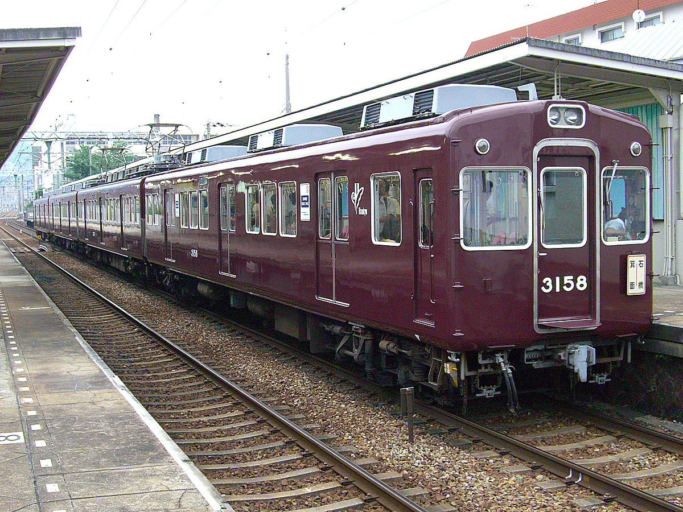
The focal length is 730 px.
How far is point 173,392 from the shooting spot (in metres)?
9.41

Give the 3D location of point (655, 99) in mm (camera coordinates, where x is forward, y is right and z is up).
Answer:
(13242, 5697, 2830)

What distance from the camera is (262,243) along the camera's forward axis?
37.1 ft

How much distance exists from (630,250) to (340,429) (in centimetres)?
348

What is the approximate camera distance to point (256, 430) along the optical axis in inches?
299

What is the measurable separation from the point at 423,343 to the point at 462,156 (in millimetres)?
1964

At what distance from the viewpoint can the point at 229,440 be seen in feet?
23.9

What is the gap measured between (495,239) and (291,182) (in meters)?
3.97

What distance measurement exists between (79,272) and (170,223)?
11319 millimetres

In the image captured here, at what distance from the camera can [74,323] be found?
48.4ft

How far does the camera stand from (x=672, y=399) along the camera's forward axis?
7.65 meters

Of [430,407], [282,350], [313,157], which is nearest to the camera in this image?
[430,407]

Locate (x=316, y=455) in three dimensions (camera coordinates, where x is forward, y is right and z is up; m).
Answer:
(6.62, -0.23, -1.81)

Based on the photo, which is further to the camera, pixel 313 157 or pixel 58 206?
pixel 58 206

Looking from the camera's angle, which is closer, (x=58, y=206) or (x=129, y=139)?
(x=58, y=206)

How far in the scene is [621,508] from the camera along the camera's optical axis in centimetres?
539

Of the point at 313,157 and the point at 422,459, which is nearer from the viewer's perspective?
the point at 422,459

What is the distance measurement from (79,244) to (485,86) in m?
29.1

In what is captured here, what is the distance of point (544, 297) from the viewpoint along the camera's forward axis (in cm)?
696

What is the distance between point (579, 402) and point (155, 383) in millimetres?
5425

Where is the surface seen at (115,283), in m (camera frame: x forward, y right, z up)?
(22.56, -6.98, -0.83)

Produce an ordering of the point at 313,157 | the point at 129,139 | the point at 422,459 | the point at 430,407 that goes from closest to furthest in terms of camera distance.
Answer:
1. the point at 422,459
2. the point at 430,407
3. the point at 313,157
4. the point at 129,139

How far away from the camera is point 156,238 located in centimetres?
1806
